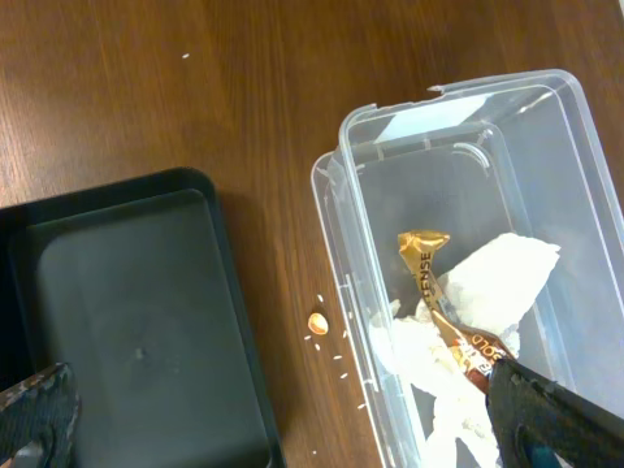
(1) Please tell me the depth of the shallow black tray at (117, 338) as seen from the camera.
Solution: 13.7 in.
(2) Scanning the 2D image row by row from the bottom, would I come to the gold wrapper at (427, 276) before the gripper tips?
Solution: Nope.
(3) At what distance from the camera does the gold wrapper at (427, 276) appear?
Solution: 14.3 in.
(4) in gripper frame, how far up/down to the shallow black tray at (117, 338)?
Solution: Down by 6.2 in.
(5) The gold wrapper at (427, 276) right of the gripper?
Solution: Yep.
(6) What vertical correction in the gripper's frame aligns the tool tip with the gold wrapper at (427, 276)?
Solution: Down by 4.7 in.
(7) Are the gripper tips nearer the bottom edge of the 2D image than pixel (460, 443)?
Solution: Nope.
